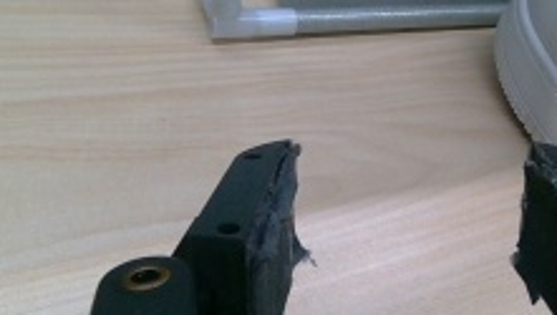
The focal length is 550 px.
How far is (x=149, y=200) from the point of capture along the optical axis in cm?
17.4

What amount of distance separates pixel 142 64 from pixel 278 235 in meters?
0.151

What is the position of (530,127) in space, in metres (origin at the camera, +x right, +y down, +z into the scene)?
(0.099, -0.012, 0.204)

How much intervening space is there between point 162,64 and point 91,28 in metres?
0.036

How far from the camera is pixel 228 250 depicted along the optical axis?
73mm

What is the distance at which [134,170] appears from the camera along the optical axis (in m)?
0.182

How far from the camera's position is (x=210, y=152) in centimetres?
19.0

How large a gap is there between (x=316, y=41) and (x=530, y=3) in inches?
3.64

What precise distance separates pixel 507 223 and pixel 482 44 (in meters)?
0.115

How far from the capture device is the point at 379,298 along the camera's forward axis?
0.510 ft

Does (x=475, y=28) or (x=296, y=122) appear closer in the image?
(x=296, y=122)

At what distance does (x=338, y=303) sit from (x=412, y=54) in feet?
0.444

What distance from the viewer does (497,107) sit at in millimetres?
225

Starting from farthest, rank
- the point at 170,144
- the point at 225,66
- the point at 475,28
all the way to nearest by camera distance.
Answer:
the point at 475,28, the point at 225,66, the point at 170,144

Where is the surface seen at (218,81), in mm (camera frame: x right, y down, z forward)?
(-22, -29, 217)

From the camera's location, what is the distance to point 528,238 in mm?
94

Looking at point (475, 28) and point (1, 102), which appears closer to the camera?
point (1, 102)

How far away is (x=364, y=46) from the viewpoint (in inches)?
9.66

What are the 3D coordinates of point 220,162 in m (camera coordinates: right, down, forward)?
(-0.018, 0.002, 0.188)

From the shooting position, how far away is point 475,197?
18.6cm

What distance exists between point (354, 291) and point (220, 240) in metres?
0.092

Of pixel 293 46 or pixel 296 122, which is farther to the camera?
pixel 293 46

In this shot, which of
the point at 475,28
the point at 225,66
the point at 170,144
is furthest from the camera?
the point at 475,28
